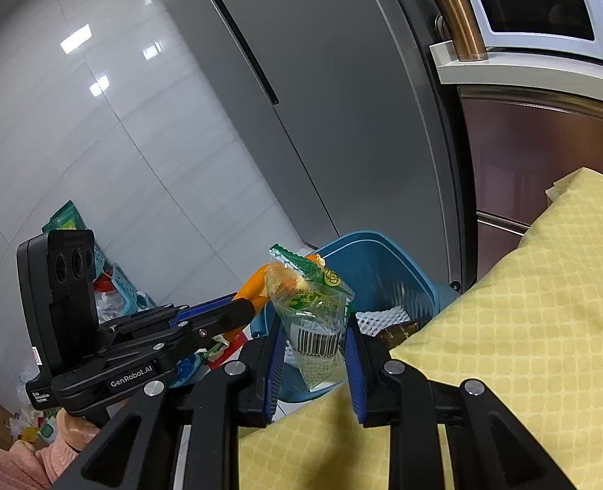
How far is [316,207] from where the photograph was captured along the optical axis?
102.7cm

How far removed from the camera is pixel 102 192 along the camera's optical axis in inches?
34.56

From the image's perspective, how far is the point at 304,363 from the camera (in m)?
0.11

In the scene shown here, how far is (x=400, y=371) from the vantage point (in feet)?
0.23

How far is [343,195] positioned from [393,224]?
190mm

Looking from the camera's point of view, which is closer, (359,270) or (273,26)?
(359,270)

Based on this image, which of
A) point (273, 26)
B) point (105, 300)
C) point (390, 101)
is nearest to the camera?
point (390, 101)

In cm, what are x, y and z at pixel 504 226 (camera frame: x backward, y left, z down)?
(-51.0, -48.9, -4.9)

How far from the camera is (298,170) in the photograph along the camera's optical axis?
939 mm

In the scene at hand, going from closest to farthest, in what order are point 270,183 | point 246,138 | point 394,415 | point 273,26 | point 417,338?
point 394,415, point 417,338, point 273,26, point 246,138, point 270,183

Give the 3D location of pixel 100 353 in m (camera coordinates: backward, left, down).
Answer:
(-0.113, 0.117, 0.061)

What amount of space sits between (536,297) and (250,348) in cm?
17.6

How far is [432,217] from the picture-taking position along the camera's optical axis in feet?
1.92

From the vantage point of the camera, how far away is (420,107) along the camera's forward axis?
0.41m

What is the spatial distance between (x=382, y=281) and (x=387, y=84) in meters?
0.37

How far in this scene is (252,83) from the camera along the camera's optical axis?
75.1cm

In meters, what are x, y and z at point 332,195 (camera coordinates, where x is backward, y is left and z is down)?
(-0.879, -0.104, -0.165)

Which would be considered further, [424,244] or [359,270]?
[424,244]

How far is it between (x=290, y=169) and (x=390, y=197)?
449 millimetres

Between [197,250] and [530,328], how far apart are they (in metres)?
1.23

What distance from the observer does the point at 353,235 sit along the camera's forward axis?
0.34 meters

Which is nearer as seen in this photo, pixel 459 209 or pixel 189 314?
pixel 189 314

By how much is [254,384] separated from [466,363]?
0.413 feet
